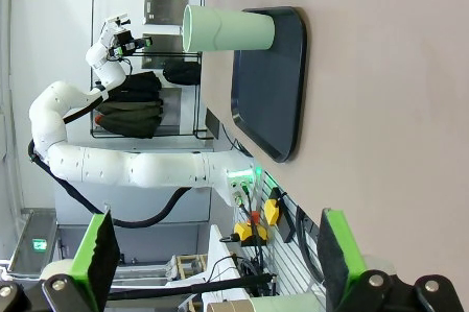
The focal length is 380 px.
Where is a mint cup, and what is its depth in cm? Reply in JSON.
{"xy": [211, 29], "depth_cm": 63.4}
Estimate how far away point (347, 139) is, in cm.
45.9
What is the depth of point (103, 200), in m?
4.474
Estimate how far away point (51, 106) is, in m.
1.132
